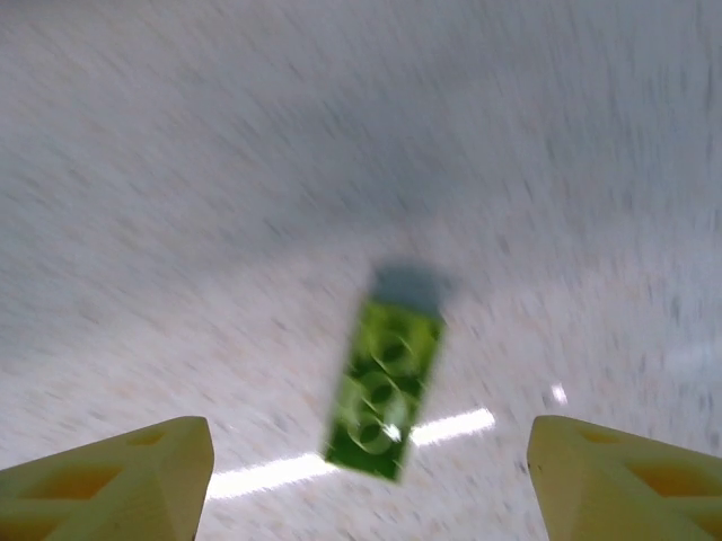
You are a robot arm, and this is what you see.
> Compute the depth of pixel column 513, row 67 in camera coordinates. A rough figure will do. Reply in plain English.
About 167 mm.
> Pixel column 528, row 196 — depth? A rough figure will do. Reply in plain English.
Estimated at 171 mm.
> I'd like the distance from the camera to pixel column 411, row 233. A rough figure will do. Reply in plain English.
About 176 mm.
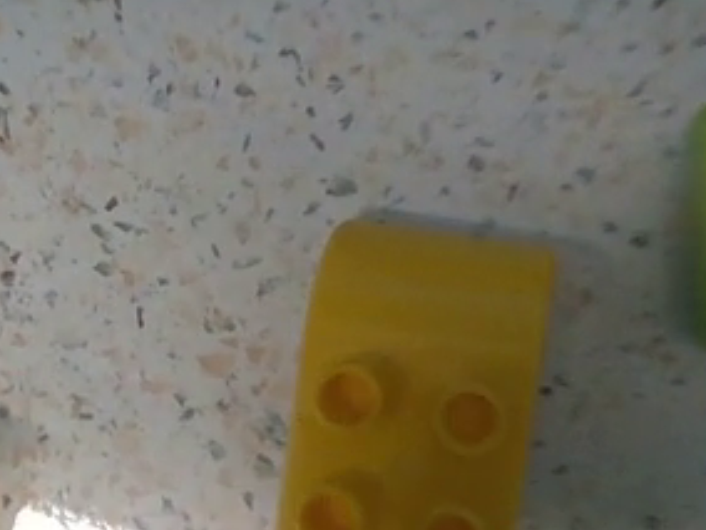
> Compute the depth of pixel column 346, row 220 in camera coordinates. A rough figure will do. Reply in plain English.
About 148 mm.
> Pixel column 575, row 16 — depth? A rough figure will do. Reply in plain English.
Estimated at 144 mm.
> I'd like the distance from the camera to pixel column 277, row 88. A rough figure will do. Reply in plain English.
About 152 mm.
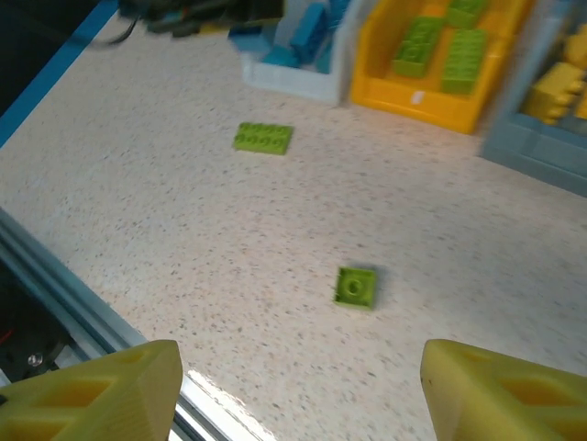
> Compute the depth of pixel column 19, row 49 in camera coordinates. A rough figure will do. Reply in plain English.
About 579 mm.
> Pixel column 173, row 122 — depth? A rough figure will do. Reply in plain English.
Estimated at 460 mm.
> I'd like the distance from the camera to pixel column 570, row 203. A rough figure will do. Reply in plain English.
About 296 mm.
